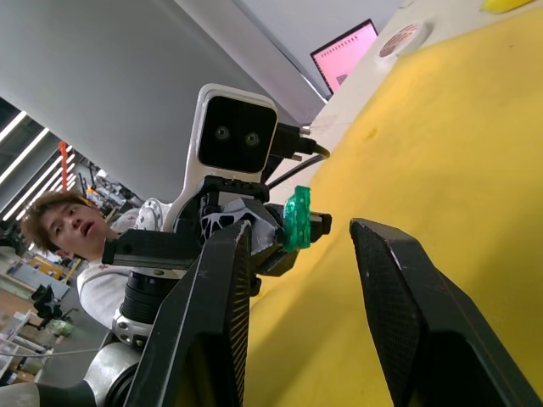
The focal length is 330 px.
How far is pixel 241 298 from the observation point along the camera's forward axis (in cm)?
7.2

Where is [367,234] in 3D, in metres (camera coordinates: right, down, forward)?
(0.026, 0.009, 0.087)

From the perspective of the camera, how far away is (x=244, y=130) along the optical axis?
8.04 inches

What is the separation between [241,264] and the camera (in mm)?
78

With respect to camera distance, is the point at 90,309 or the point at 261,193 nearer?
the point at 261,193

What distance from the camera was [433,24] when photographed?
0.604 metres

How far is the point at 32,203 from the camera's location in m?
0.931

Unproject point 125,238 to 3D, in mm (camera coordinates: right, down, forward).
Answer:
(-70, 19, 160)

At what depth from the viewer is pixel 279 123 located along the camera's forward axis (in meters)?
0.225

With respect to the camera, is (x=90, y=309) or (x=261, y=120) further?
(x=90, y=309)

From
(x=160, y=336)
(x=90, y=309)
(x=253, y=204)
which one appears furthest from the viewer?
(x=90, y=309)

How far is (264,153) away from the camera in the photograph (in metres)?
0.211

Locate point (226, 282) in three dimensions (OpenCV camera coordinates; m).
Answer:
(-0.009, 0.016, 0.066)

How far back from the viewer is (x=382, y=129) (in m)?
0.470

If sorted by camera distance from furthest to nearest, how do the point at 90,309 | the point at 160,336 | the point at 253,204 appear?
the point at 90,309
the point at 253,204
the point at 160,336

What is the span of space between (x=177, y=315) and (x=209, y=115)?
153mm

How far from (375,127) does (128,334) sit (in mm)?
410

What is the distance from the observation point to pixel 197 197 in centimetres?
19.8

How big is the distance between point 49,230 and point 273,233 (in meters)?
1.030

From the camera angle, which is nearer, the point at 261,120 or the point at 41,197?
the point at 261,120

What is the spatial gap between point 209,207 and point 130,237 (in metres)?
0.044

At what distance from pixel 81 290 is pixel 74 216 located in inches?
8.16
